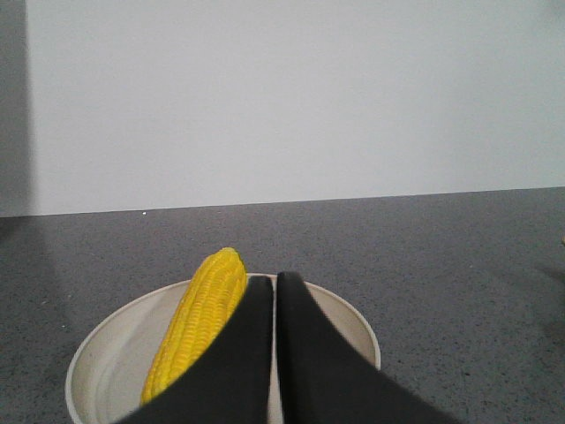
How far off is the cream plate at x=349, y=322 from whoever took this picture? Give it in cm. 32
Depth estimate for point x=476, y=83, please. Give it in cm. 64
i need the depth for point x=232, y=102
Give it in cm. 63
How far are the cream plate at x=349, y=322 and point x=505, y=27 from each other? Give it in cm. 53
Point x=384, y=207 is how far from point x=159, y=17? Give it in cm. 40
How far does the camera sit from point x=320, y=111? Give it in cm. 64
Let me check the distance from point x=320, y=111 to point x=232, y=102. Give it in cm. 13
